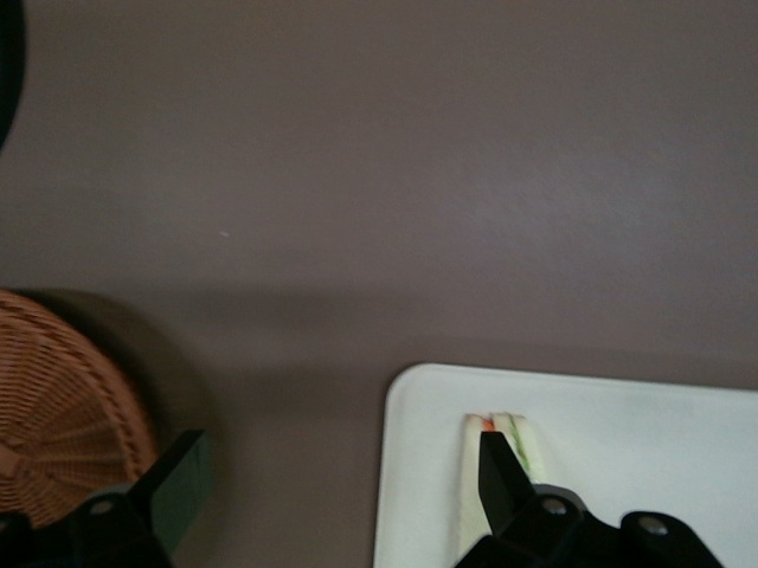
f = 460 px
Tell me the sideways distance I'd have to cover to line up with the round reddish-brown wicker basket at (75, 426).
Left 229 mm.
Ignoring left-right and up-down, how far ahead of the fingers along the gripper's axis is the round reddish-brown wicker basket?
186 mm.
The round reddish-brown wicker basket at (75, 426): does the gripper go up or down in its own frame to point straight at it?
Down.
